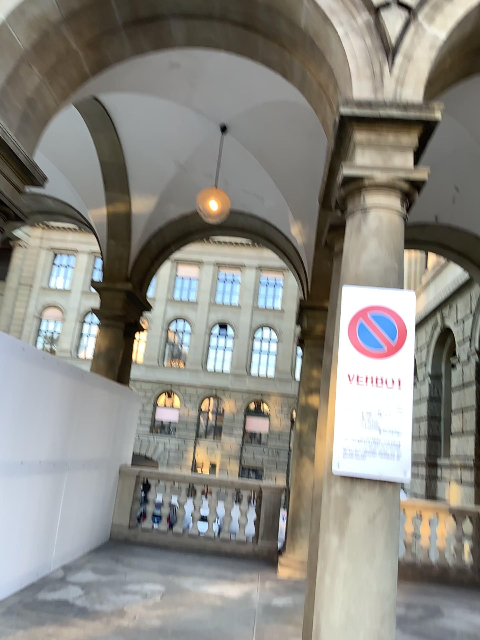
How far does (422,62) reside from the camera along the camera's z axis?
11.1ft

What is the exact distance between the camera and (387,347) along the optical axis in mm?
2887

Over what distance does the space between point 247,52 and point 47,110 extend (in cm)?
173

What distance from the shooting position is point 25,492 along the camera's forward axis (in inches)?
181

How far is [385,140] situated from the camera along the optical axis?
3.24 meters

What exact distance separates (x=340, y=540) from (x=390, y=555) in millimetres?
250

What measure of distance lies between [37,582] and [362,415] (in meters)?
3.72

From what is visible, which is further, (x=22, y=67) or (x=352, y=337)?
(x=22, y=67)

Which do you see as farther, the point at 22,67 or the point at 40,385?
the point at 40,385

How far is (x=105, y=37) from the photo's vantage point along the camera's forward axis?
4.42 m

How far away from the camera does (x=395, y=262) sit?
312 cm

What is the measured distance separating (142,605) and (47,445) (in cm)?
166

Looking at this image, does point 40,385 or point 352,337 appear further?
point 40,385

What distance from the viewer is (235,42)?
4.29m

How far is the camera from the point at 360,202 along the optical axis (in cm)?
322

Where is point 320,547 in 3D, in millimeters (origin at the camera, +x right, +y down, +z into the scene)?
(425, 1232, 2799)

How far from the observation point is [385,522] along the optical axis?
8.71ft

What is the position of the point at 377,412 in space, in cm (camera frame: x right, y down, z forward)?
(73, 52, 280)

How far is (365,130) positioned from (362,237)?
705 millimetres

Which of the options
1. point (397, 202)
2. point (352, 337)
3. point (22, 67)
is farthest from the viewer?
point (22, 67)

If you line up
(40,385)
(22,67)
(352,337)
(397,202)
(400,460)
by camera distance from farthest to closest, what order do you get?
(40,385) → (22,67) → (397,202) → (352,337) → (400,460)

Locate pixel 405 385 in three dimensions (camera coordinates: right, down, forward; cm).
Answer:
(89, 38, 285)

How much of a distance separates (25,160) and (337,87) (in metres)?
2.46
